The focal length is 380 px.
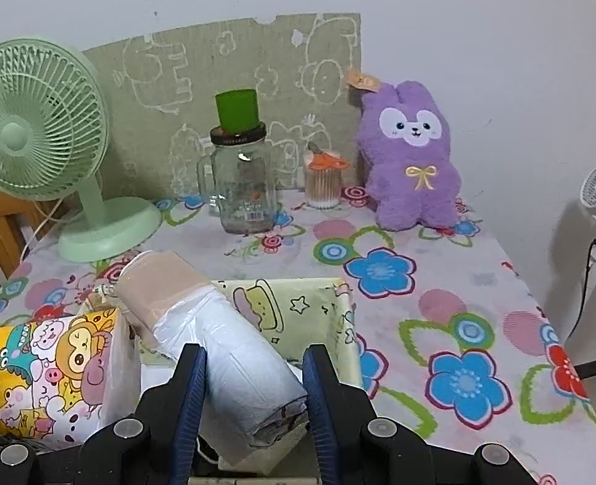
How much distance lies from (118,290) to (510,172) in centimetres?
68.6

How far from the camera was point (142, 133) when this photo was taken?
1.885 ft

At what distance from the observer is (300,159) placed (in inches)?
24.02

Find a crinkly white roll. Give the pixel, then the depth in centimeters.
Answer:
[223, 346], 12.1 centimeters

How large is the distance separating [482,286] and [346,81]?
355mm

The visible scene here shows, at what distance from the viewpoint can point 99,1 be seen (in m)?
0.448

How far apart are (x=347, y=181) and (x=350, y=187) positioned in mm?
13

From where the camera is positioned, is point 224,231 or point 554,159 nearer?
point 224,231

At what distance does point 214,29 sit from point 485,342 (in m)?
0.535

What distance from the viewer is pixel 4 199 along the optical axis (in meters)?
0.579

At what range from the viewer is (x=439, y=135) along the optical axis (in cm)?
49.1

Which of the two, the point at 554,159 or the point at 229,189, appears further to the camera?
the point at 554,159

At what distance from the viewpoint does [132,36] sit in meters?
0.487

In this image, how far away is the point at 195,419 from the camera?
94 millimetres

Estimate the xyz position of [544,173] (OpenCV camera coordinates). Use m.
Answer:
(0.480, -0.137, 0.616)

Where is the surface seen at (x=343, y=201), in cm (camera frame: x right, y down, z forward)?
(7.0, -6.4, 58.2)

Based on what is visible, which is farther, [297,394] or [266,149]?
[266,149]

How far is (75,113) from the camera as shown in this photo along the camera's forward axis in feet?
1.150
